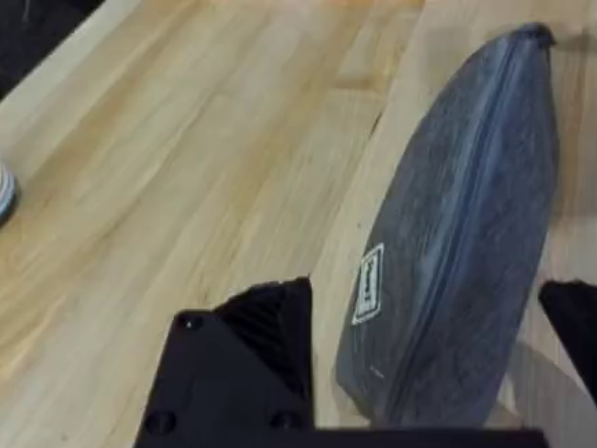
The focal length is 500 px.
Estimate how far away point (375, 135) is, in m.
0.357
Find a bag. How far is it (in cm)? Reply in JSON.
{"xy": [459, 229], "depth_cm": 18.7}
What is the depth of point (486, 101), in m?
0.232
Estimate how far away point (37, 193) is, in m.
0.356
